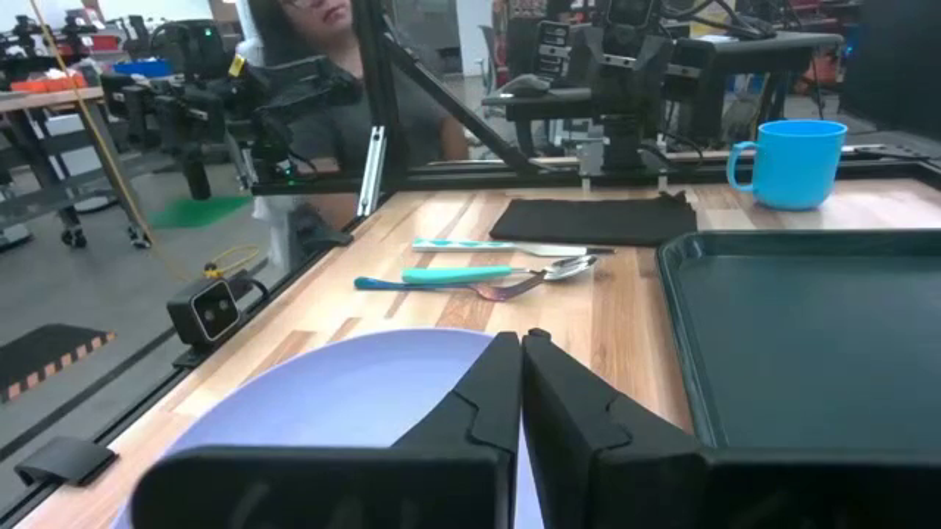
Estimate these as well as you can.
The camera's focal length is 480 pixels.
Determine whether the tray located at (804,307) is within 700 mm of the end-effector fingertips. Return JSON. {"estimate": true}
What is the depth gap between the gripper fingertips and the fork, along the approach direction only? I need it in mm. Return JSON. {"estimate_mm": 326}
